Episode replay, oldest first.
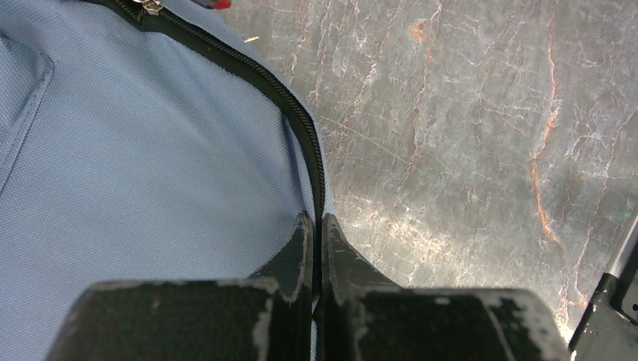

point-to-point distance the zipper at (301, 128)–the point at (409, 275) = 16.3 centimeters
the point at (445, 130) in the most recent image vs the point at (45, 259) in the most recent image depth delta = 11.1 centimeters
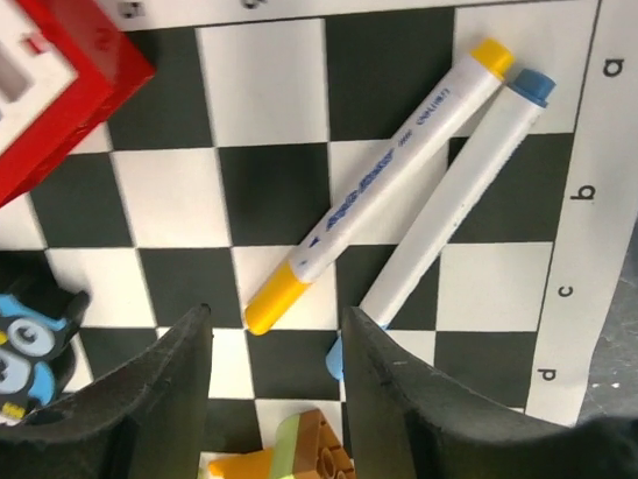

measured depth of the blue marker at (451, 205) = 16.3 centimeters
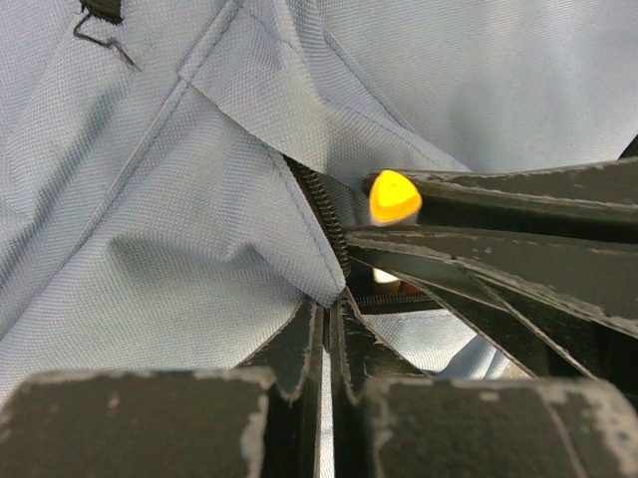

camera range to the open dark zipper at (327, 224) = 12.5 centimeters
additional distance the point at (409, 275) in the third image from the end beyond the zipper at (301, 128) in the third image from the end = 9.7 centimeters
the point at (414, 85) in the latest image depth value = 18.1 centimeters
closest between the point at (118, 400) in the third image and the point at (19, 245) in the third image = the point at (118, 400) in the third image
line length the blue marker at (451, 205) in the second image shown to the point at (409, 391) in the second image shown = 9.0 centimeters
